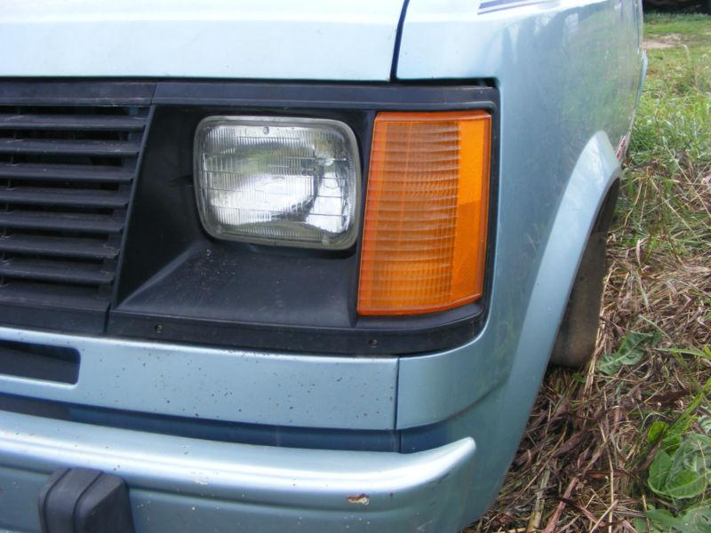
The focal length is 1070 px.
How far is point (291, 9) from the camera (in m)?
1.233
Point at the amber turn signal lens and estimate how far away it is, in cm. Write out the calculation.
Pixel: (426, 212)
Endpoints: (410, 314), (440, 113)
Span in pixels = √((440 − 410)² + (314 − 113)²) = 203 px
Real span ≈ 23.2 cm
Distance from the camera = focal length × real span / span in pixels = 1070 × 23.2 / 203 = 122.3 cm
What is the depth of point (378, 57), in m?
1.200
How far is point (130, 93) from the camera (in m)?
1.268
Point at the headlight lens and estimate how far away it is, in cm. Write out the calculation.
Pixel: (278, 180)
Endpoints: (195, 163), (358, 196)
Span in pixels = √((358 − 195)² + (196 − 163)²) = 166 px
Real span ≈ 19.8 cm
Distance from the camera = focal length × real span / span in pixels = 1070 × 19.8 / 166 = 127.6 cm
